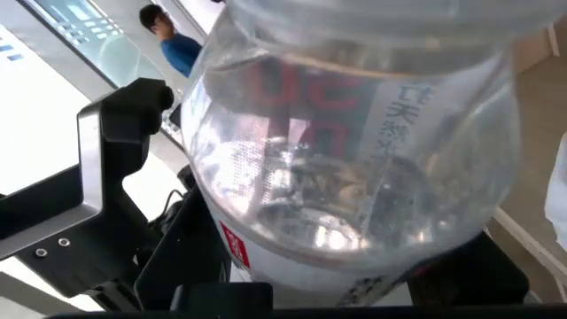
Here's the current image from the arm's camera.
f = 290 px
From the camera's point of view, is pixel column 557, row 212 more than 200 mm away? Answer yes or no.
yes
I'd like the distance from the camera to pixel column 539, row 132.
573 mm
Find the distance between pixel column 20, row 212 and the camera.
216 mm
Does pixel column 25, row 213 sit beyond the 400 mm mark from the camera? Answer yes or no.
no
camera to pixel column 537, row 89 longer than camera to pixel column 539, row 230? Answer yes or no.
yes
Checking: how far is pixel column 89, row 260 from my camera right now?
233 mm
